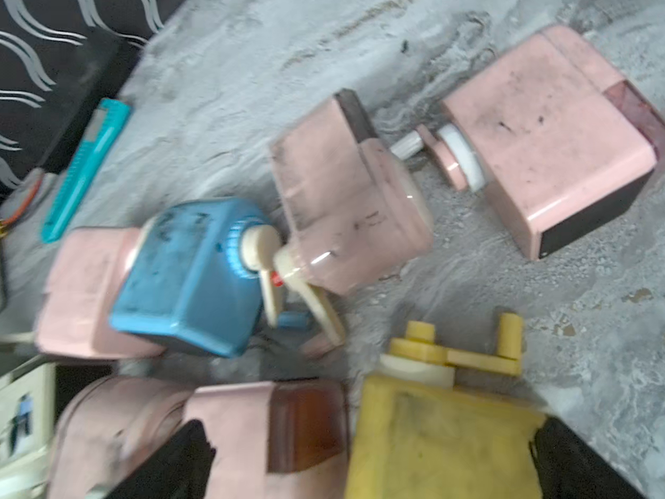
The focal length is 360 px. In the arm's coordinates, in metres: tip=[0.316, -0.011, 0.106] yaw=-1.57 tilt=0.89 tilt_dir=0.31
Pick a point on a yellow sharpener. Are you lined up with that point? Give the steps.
Yellow sharpener: pixel (445, 450)
Going straight down, the gripper lands at: (425, 427)
Gap right in the picture ~ 0.007 m
Gap up in the picture ~ -0.007 m
Picture right, in the arm's axes = (cos(yaw), sin(yaw)) = (cos(-1.57), sin(-1.57)) = (0.001, -1.000)
Picture up, in the arm's axes = (-sin(yaw), cos(yaw)) = (1.000, 0.001)
Move = gap right * picture right + gap up * picture up = 0.007 * (0.001, -1.000) + (-0.007) * (1.000, 0.001) = (-0.007, -0.007) m
Target = tip + move = (0.316, -0.011) + (-0.007, -0.007) = (0.309, -0.018) m
Length of the move = sqrt((-0.007)**2 + (-0.007)**2) = 0.010 m
Lined up (within 0.02 m)? 0.010 < 0.02, so yes
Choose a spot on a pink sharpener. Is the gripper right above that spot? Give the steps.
Pink sharpener: pixel (267, 477)
Going straight down, the gripper lands at: (425, 427)
Gap right in the picture ~ -0.065 m
Gap up in the picture ~ -0.019 m
Picture right, in the arm's axes = (cos(yaw), sin(yaw)) = (cos(-1.57), sin(-1.57)) = (0.001, -1.000)
Picture up, in the arm's axes = (-sin(yaw), cos(yaw)) = (1.000, 0.001)
Move = gap right * picture right + gap up * picture up = -0.065 * (0.001, -1.000) + (-0.019) * (1.000, 0.001) = (-0.019, 0.065) m
Target = tip + move = (0.316, -0.011) + (-0.019, 0.065) = (0.297, 0.054) m
Length of the move = sqrt((-0.019)**2 + 0.065**2) = 0.068 m
Lined up (within 0.02 m)? 0.068 >= 0.02, so no
